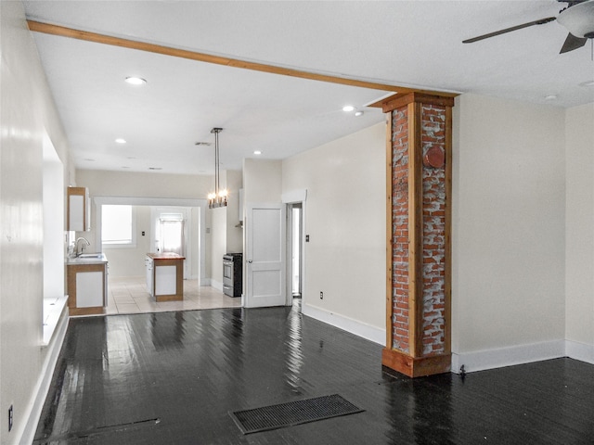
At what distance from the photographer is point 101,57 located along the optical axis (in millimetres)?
3557

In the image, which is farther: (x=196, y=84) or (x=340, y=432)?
(x=196, y=84)

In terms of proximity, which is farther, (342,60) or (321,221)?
(321,221)

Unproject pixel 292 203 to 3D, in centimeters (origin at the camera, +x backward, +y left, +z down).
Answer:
(-827, 8, -35)

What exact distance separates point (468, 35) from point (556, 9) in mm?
530

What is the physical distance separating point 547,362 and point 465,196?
2008 mm

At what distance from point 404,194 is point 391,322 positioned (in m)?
1.30

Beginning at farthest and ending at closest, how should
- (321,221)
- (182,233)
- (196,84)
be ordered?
(182,233)
(321,221)
(196,84)

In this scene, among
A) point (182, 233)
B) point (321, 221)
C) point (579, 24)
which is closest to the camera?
point (579, 24)

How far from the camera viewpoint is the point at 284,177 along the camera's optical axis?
845cm

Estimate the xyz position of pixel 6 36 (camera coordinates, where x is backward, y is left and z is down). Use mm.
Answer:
(-2275, 1453, -932)

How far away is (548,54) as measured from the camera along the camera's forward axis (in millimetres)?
3439

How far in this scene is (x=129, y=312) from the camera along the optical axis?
7.64 meters

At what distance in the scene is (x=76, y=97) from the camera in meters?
4.62

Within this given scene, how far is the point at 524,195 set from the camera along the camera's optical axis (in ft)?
15.7

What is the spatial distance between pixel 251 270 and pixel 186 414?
481 cm

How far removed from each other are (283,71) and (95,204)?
776 centimetres

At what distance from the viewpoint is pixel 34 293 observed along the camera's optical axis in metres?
3.27

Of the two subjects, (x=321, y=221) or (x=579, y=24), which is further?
(x=321, y=221)

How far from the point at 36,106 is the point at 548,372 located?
511cm

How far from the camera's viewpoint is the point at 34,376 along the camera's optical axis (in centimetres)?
327

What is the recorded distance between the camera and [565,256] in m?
5.00

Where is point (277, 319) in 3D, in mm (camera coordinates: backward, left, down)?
(-7188, 301, 1535)
